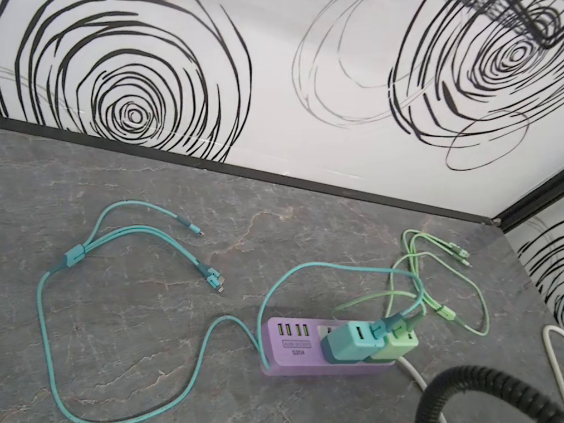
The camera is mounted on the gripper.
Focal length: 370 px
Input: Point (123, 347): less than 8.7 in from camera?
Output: No.
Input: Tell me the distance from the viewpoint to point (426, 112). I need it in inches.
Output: 24.3 in.
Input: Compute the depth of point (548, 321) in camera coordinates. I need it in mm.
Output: 711 mm.
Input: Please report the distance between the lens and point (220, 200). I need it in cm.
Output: 49.4 cm.
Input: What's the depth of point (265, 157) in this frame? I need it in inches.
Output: 23.5 in.
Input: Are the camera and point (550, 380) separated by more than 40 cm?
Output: Yes.
